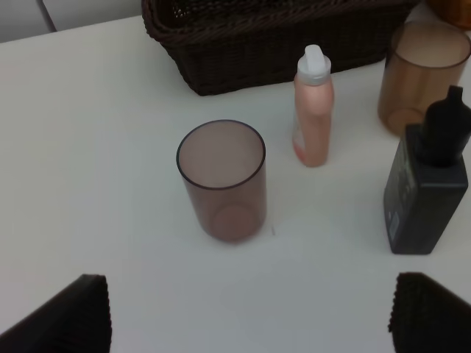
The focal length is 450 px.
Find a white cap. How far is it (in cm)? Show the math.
Location: (314, 64)
Endpoints: (314, 45), (314, 84)
Size in the image = 84 − 45 = 39 px
Real size ≈ 3.2 cm
Distance = focal length × real size / size in the image = 450 × 3.2 / 39 = 36.9 cm
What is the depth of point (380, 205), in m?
0.414
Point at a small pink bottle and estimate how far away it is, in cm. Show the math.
Location: (313, 81)
Endpoints: (295, 105), (332, 106)
Size in the image = √((332 − 295)² + (106 − 105)²) = 37 px
Real size ≈ 3.2 cm
Distance = focal length × real size / size in the image = 450 × 3.2 / 37 = 38.9 cm
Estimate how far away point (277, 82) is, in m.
0.515
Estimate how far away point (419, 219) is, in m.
0.330
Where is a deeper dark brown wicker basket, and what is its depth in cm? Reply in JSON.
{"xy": [228, 45], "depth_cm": 44.7}
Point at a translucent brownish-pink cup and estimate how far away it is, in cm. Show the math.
Location: (221, 154)
Endpoints: (184, 181), (265, 180)
Size in the image = √((265 − 184)² + (181 − 180)²) = 81 px
Real size ≈ 6.4 cm
Distance = focal length × real size / size in the image = 450 × 6.4 / 81 = 35.6 cm
